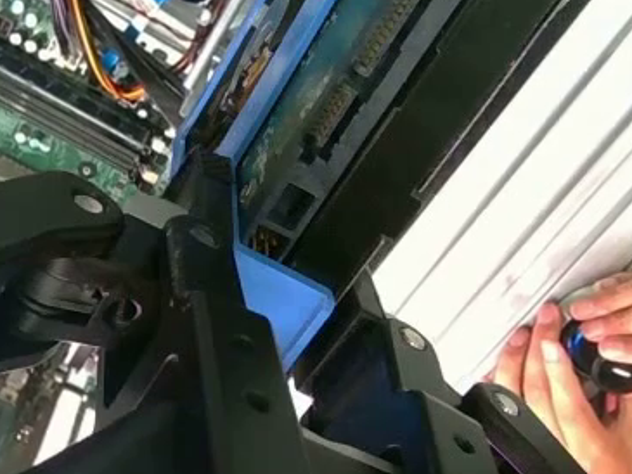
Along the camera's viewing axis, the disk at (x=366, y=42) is 12 cm out.
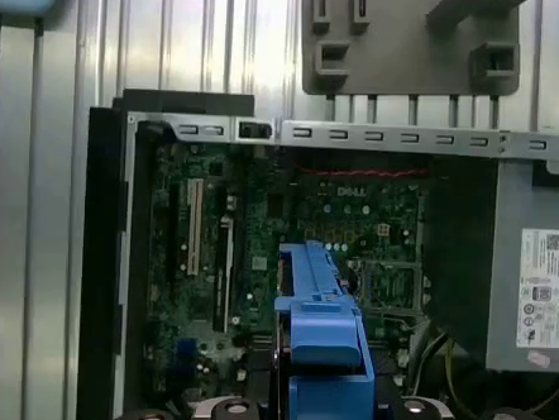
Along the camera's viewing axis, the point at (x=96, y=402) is 31 cm out.
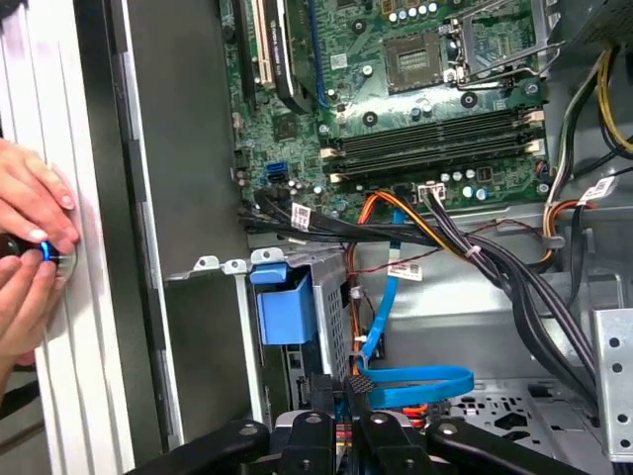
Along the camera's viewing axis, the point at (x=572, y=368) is 19 cm out.
